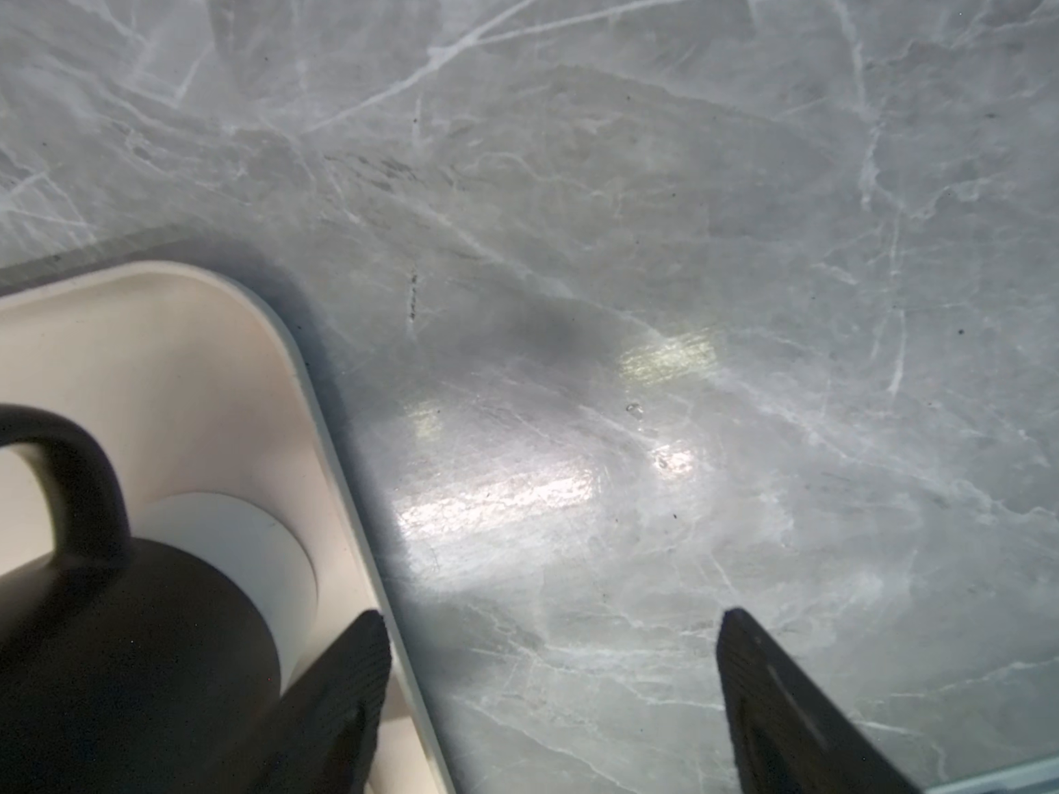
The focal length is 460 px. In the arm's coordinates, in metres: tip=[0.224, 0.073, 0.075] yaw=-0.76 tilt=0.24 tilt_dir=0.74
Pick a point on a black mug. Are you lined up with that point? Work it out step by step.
Black mug: pixel (96, 672)
Where the gripper would land: (543, 481)
Offset right in the image: about -0.086 m
Offset up in the image: about -0.001 m
Image right, in the arm's axes = (cos(yaw), sin(yaw)) = (cos(-0.76), sin(-0.76)) = (0.725, -0.689)
Image up, in the arm's axes = (-sin(yaw), cos(yaw)) = (0.689, 0.725)
Move = offset right * image right + offset up * image up = -0.086 * (0.725, -0.689) + (-0.001) * (0.689, 0.725) = (-0.063, 0.059) m
New position = tip + move = (0.224, 0.073) + (-0.063, 0.059) = (0.161, 0.132) m
Length of the move = sqrt((-0.063)^2 + 0.059^2) = 0.086 m
Lined up (within 0.02 m)? 0.086 >= 0.02, so no
